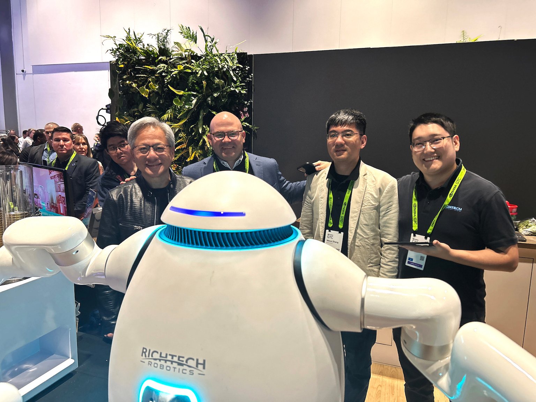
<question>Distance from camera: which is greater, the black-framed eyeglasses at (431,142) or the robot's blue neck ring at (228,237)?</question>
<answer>The black-framed eyeglasses.</answer>
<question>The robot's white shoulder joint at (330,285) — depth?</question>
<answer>Approximately 85.1cm.</answer>
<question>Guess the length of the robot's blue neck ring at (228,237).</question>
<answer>Approximately 26.5cm.</answer>
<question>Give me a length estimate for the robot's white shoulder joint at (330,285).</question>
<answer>Approximately 19.8cm.</answer>
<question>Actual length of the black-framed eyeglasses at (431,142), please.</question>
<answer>Approximately 15.5cm.</answer>
